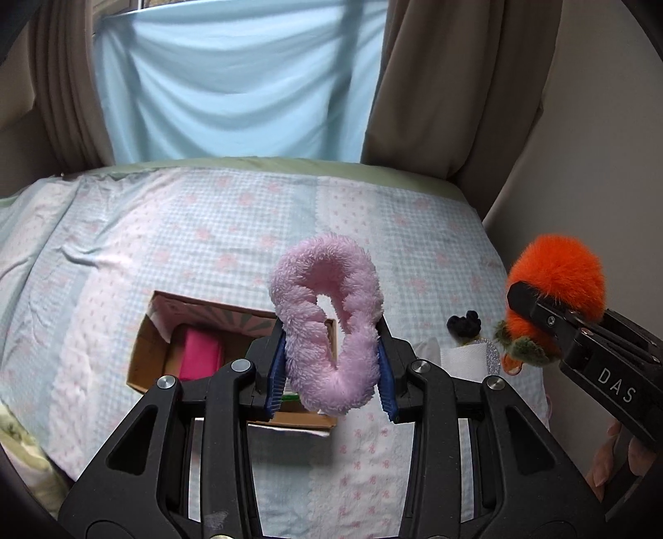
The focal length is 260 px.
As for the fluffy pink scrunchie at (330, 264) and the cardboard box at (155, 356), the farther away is the cardboard box.
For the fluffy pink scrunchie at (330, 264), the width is 3.8 centimeters.
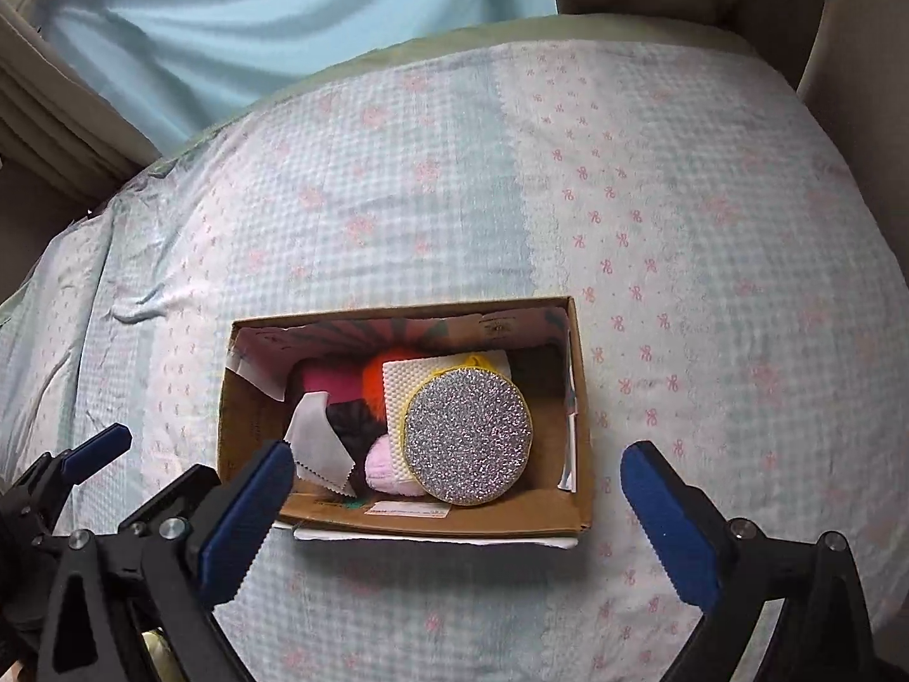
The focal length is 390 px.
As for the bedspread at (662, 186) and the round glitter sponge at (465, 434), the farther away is the bedspread.
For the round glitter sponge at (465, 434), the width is 10.2 centimeters.
